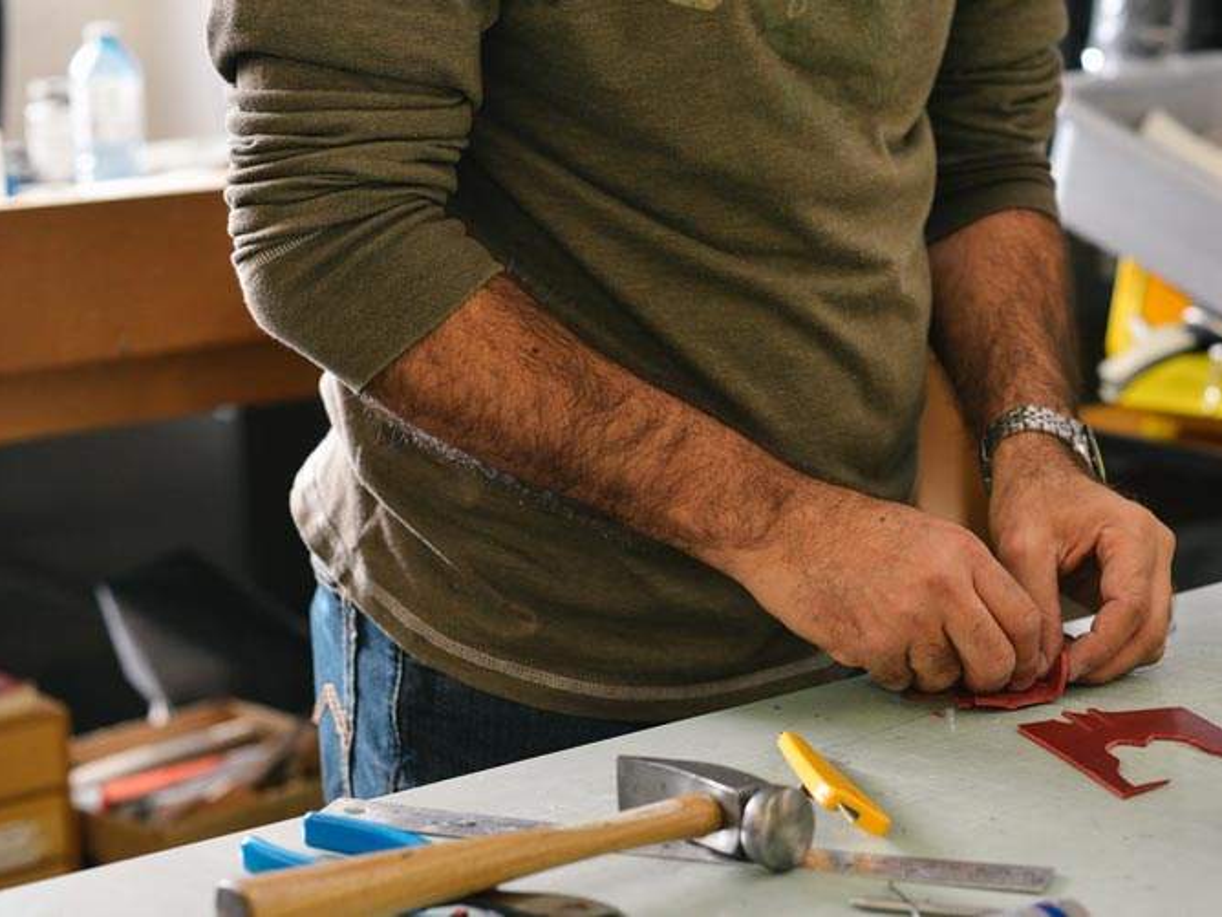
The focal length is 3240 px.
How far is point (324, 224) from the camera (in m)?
1.443
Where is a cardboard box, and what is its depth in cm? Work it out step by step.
Position in the image: (203, 817)
Endpoints: (79, 813), (317, 758)
Span in pixels = sqrt((317 - 79)**2 + (813 - 758)**2) = 244 px
Physical span ~ 18.2 cm
Distance = focal length * physical span / span in pixels = 3240 * 18.2 / 244 = 241.7 cm
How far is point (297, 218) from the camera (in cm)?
144.3
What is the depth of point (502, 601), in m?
1.562
